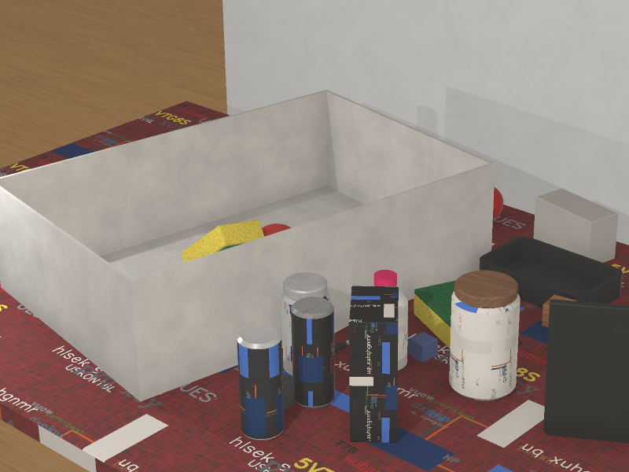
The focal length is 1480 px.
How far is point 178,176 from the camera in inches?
89.74

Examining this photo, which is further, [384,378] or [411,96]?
[411,96]

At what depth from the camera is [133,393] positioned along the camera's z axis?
6.166ft

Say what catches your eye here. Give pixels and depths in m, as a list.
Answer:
- box (373, 363): 1.729 m
- tray (553, 272): 2.169 m

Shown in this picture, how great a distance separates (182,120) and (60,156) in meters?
0.262

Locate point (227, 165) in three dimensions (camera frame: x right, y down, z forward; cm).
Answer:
(-13.7, -11.1, 233.0)

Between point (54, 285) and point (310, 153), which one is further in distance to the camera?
point (310, 153)

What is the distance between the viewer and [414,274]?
2094 mm

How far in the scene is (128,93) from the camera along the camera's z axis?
17.221ft

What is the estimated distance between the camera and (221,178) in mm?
2331

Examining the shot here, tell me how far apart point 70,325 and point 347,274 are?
0.381 meters

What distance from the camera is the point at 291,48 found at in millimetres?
2787

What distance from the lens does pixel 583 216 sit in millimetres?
2171

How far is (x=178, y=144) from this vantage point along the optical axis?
2.259 meters

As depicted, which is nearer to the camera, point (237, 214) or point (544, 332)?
point (544, 332)

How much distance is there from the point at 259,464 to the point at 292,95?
1215 millimetres

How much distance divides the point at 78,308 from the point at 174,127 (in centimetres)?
84.3

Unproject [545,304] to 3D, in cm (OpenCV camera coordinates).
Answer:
(31.5, 9.3, 201.5)
